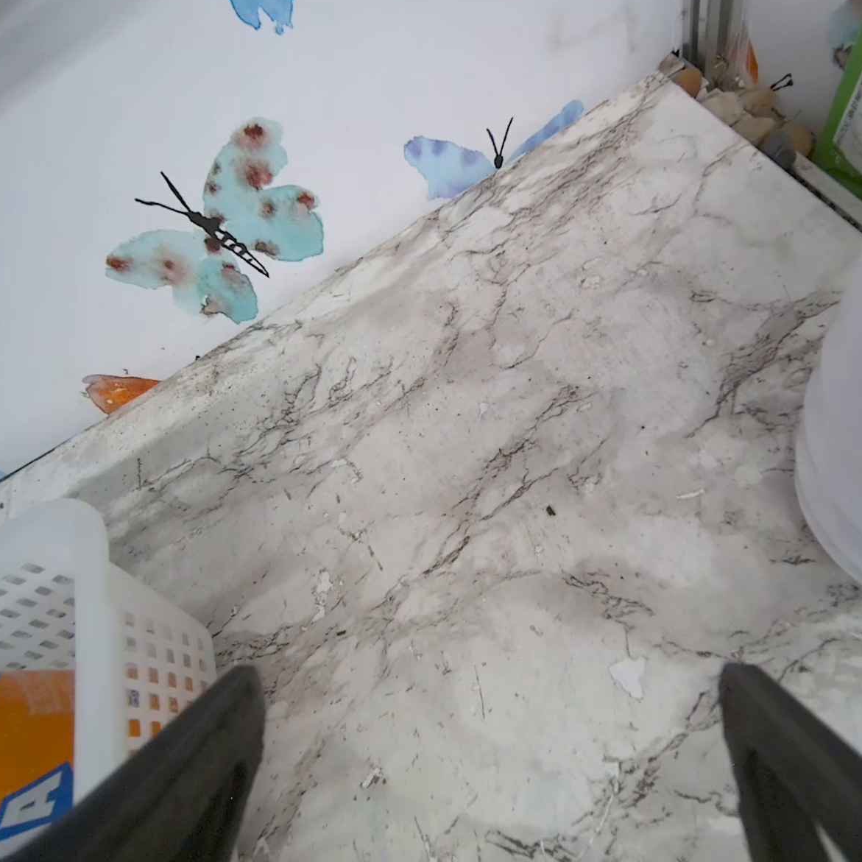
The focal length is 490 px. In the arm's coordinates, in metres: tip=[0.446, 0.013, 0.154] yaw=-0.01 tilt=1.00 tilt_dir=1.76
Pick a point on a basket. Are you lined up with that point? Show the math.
Basket: at (26, 602)
Going straight down, the gripper lands at: (577, 707)
Gap right in the picture ≈ -0.242 m
Gap up in the picture ≈ 0.038 m
Picture right, in the arm's axes = (cos(yaw), sin(yaw)) = (cos(-0.01), sin(-0.01)) = (1.000, -0.010)
Picture up, in the arm's axes = (-sin(yaw), cos(yaw)) = (0.010, 1.000)
Move = gap right × picture right + gap up × picture up = -0.242 × (1.000, -0.010) + 0.038 × (0.010, 1.000) = (-0.242, 0.040) m
Goal = tip + move = (0.446, 0.013) + (-0.242, 0.040) = (0.204, 0.053) m
Length of the move = √((-0.242)² + 0.040²) = 0.245 m
Lined up (within 0.02 m)? 0.245 ≥ 0.02, so no
